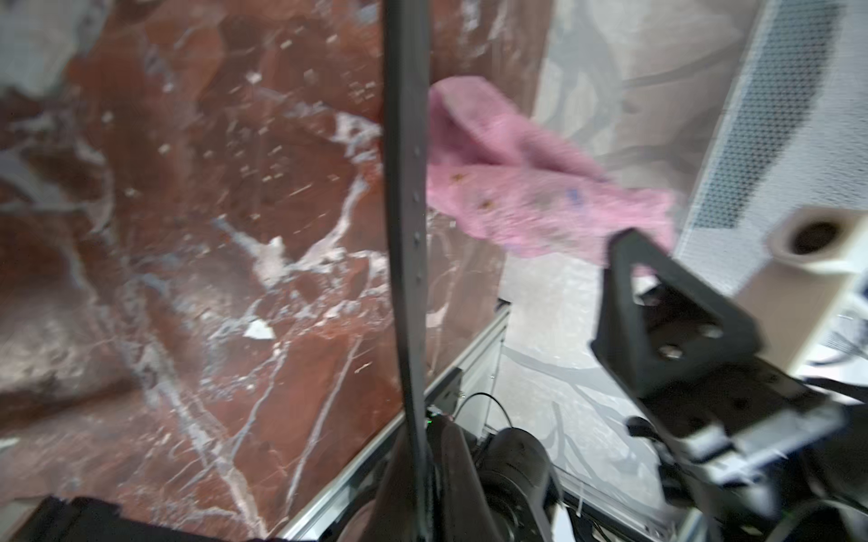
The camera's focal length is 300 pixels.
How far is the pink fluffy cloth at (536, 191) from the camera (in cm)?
15.2
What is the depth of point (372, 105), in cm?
17.8
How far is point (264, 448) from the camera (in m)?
0.18
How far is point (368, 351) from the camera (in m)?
0.24
